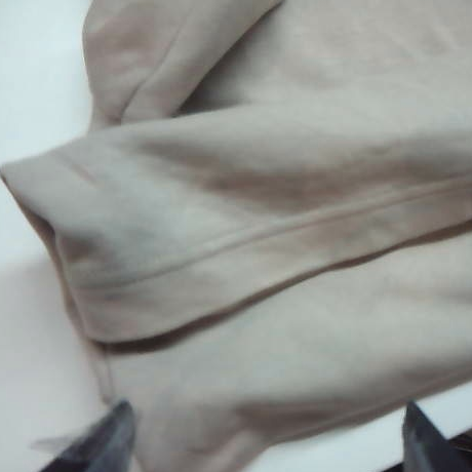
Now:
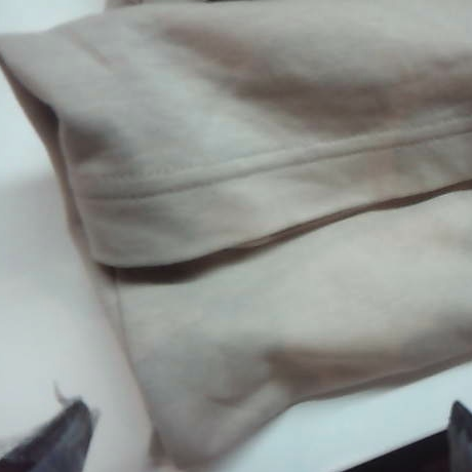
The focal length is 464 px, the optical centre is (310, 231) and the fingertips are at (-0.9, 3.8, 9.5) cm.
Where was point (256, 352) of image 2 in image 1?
[227, 407]
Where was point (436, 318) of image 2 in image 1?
[385, 364]
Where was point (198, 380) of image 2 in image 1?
[178, 434]
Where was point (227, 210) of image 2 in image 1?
[199, 287]
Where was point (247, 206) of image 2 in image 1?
[217, 281]
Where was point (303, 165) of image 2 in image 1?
[265, 240]
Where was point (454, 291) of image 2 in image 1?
[401, 338]
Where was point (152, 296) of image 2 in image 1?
[137, 363]
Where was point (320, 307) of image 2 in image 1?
[283, 362]
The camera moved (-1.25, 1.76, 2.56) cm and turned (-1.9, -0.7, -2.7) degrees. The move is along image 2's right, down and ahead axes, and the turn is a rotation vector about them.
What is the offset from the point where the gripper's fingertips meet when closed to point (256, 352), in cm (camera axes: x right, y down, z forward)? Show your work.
Same point in image 1: (227, 407)
Lens distortion: small
Without the rotation = (227, 407) rotated by (1.9, 0.7, 2.7) degrees = (226, 385)
Disparity in y = 385 - 352 = 33 px
Pixels from centre = 385 - 231 = 154 px
Depth = (focal length * move down - pixels from centre * move ahead) / disparity = (464 * 1.76 - 154 * 2.56) / 33 = (816.64 - 394.24) / 33 = 422.4 / 33 = 12.8 cm
Right of the camera = (x - centre x) * depth / focal length = (256 - 310) * 12.8 / 464 = -1.5 cm
Down from the camera = (y - centre y) * depth / focal length = (352 - 231) * 12.8 / 464 = 3.3 cm
From the fingertips = (right, down, depth) - fingertips = (-1.5, 3.3, 12.8) - (-0.9, 3.8, 9.5) = (-0.6, -0.5, 3.3) cm
Is that point where the fingertips would close? no
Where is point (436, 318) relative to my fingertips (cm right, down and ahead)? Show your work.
Same point in image 1: (385, 364)
Lens distortion: small
Without the rotation = (385, 364) rotated by (1.9, 0.7, 2.7) degrees = (384, 351)
Disparity in x = 384 - 436 = -52 px
Pixels from centre = 384 - 310 = 74 px
Depth = (focal length * move right - pixels from centre * move ahead) / disparity = (464 * (-1.25) - 74 * 2.56) / (-52) = (-580 - 189.44) / (-52) = -769.44 / (-52) = 14.8 cm
Right of the camera = (x - centre x) * depth / focal length = (436 - 310) * 14.8 / 464 = 4.0 cm
Down from the camera = (y - centre y) * depth / focal length = (318 - 231) * 14.8 / 464 = 2.8 cm
From the fingertips = (right, down, depth) - fingertips = (4.0, 2.8, 14.8) - (-0.9, 3.8, 9.5) = (4.9, -1.0, 5.3) cm
Is that point where the fingertips would close? no
